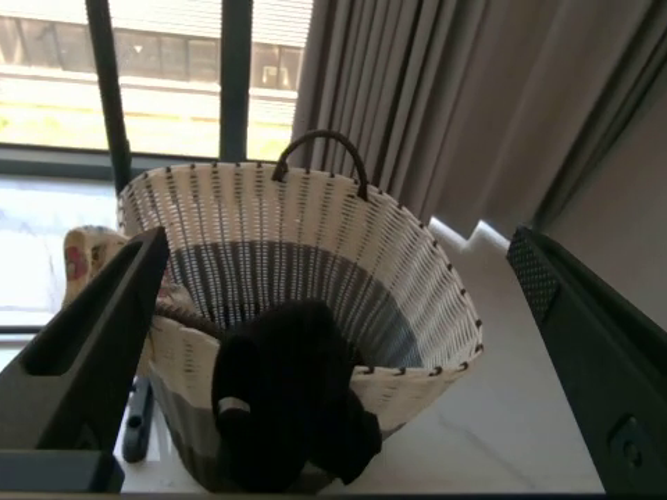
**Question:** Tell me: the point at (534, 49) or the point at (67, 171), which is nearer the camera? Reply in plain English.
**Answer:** The point at (534, 49), I think.

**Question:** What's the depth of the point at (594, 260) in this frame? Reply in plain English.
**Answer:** Approximately 1178 millimeters.

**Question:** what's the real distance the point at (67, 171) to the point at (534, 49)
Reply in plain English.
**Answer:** That's roughly 1265 millimeters.

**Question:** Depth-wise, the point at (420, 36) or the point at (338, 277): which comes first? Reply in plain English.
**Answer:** That's the point at (338, 277).

